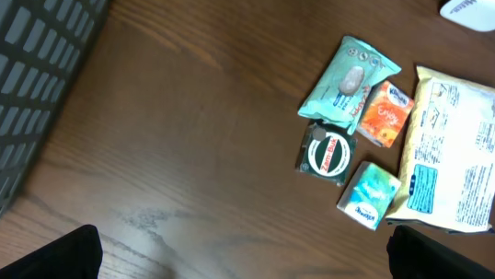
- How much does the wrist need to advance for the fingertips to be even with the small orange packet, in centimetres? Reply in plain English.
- 29.2 cm forward.
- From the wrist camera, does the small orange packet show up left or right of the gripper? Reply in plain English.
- Right, I think.
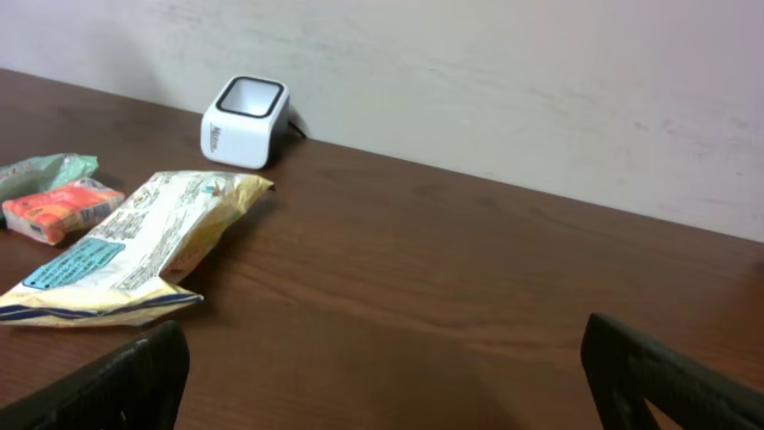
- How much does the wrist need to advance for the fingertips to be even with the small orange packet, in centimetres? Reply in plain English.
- 21.6 cm forward.
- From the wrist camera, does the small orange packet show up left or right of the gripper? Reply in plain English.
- Left, I think.
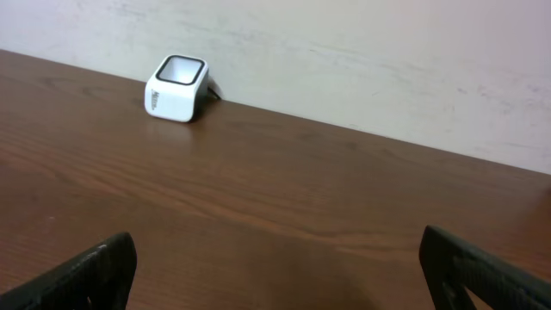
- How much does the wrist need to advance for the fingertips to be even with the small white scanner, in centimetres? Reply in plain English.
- 41.3 cm forward.
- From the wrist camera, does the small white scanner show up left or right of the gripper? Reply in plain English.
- Left, I think.
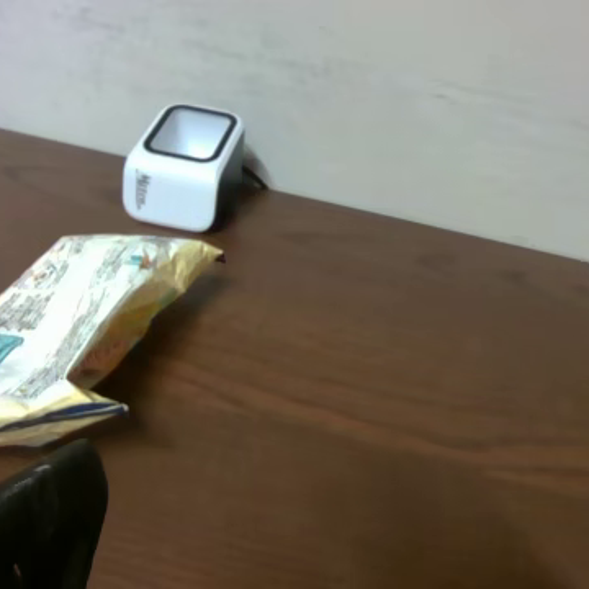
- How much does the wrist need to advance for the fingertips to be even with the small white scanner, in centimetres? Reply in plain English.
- 41.5 cm forward.
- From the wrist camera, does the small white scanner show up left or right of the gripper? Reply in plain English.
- Left, I think.
